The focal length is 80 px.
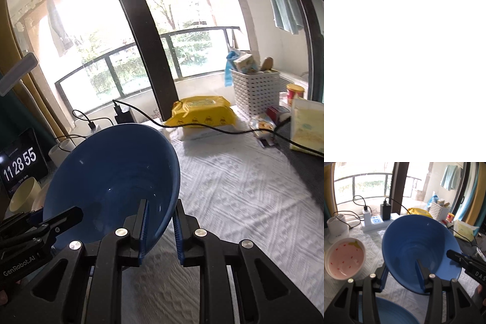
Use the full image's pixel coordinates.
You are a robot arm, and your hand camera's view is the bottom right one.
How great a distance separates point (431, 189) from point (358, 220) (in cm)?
227.2

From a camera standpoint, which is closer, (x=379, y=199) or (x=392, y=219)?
(x=392, y=219)

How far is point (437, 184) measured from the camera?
1620 mm

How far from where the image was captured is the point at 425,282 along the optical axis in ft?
0.239

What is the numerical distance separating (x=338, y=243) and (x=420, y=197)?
2.225 meters

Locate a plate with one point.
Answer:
(392, 311)

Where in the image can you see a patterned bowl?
(345,258)

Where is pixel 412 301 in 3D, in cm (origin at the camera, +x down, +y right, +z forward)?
(13.8, 2.0, 14.2)

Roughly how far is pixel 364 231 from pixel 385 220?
0.101 m

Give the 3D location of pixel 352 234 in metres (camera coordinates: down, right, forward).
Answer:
(-0.035, -0.208, 0.253)

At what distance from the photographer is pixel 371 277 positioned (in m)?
0.074

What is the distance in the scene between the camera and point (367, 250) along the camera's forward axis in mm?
219

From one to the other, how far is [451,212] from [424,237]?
3.055ft

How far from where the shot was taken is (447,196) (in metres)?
1.487

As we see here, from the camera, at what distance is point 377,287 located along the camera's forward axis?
66 millimetres

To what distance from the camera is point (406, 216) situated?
167mm

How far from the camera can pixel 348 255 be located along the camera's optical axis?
0.581ft

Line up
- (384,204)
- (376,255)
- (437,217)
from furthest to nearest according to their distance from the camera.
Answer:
(437,217) > (384,204) > (376,255)

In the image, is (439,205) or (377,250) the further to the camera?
(439,205)
